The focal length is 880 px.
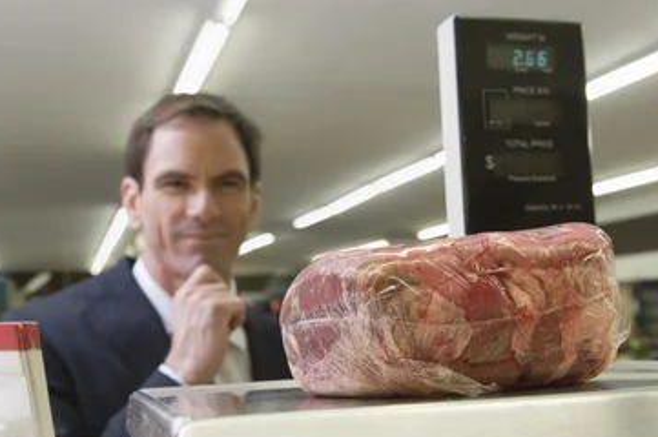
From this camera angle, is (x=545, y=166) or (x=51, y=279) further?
(x=51, y=279)

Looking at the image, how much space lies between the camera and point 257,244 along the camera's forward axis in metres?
12.4

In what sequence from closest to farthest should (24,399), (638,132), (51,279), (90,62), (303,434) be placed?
1. (303,434)
2. (24,399)
3. (90,62)
4. (638,132)
5. (51,279)

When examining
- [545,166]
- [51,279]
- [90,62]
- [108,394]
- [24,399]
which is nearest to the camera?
[24,399]

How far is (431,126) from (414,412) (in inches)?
238

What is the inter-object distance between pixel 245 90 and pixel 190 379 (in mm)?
4449

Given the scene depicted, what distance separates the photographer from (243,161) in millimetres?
1456

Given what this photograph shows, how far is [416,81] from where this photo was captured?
532 centimetres

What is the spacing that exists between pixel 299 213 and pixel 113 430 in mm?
9017

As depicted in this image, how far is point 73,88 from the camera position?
5255 mm

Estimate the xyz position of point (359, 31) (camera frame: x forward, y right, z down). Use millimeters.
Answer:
(4502, 155, -941)

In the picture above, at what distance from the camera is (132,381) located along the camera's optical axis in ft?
4.19

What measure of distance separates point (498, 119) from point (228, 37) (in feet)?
12.4

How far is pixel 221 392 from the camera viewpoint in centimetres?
62

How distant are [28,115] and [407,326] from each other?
18.9ft

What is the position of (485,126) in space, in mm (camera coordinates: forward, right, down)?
(859, 151, -88)

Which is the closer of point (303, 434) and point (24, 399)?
point (303, 434)

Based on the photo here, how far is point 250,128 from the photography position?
1574 millimetres

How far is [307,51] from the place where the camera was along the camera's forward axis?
4.75m

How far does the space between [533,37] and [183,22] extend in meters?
3.60

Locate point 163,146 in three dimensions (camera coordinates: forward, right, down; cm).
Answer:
(140, -26, -11)

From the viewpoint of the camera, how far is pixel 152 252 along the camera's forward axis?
1393 millimetres

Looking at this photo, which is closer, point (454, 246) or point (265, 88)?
point (454, 246)
